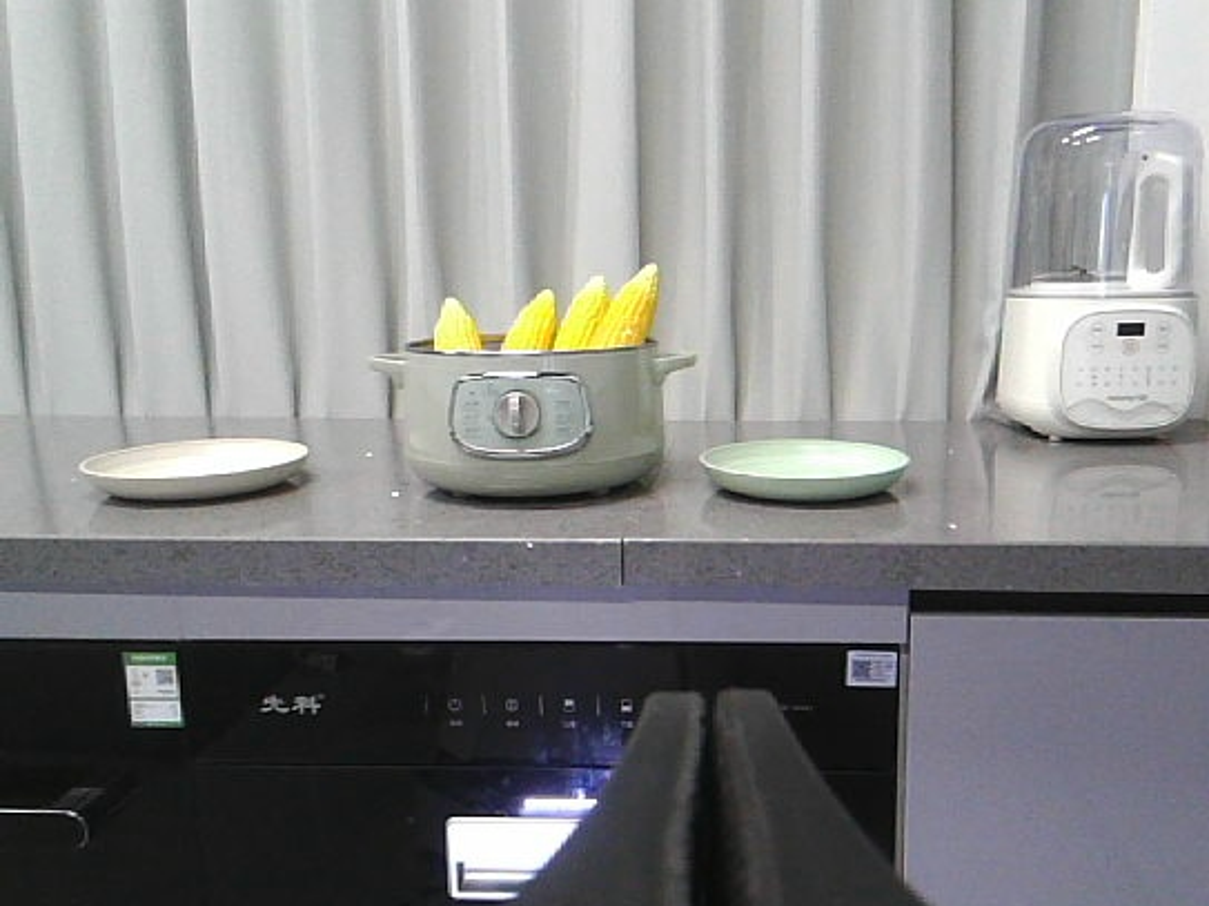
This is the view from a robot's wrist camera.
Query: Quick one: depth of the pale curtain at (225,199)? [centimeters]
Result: 147.3 centimeters
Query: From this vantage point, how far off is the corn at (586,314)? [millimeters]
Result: 1116 millimeters
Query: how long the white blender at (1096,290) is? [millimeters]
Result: 371 millimeters
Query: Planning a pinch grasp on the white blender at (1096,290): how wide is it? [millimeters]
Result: 226 millimeters
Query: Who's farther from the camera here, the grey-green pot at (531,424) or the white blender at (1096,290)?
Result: The white blender
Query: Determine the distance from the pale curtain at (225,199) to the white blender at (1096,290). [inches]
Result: 43.9 inches
